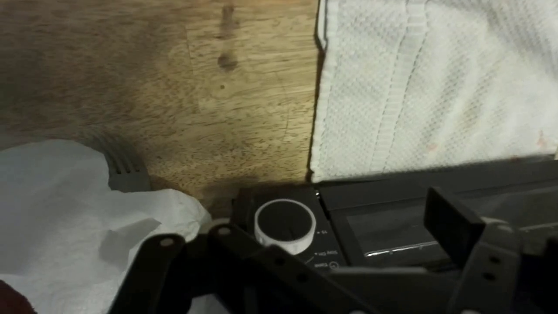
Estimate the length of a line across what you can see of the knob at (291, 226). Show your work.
True size ~ 4.2 cm
Edges: (255, 215), (313, 233)
Size in the image = sqrt((313 - 255)**2 + (233 - 215)**2) = 61 px
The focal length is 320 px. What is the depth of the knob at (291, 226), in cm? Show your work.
Distance = focal length * true size / size in the image = 320 * 4.2 / 61 = 22.0 cm
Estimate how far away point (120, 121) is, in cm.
23.1
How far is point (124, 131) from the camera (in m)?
0.235
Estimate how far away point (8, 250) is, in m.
0.210
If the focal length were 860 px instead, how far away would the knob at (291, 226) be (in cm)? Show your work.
Distance = focal length * true size / size in the image = 860 * 4.2 / 61 = 59.2 cm
